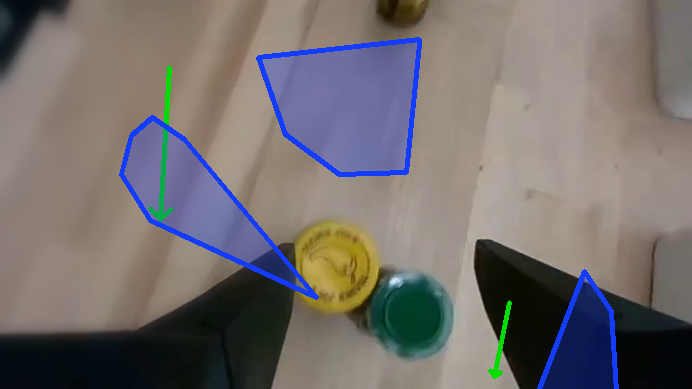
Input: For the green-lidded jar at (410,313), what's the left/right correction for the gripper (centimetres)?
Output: Roughly 2 cm right for the green-lidded jar at (410,313).
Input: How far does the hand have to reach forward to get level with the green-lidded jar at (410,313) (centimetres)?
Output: 5 cm from the fingertips.
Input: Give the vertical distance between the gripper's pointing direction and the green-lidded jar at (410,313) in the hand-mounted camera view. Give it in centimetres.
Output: That's 7 cm down, gripper frame.
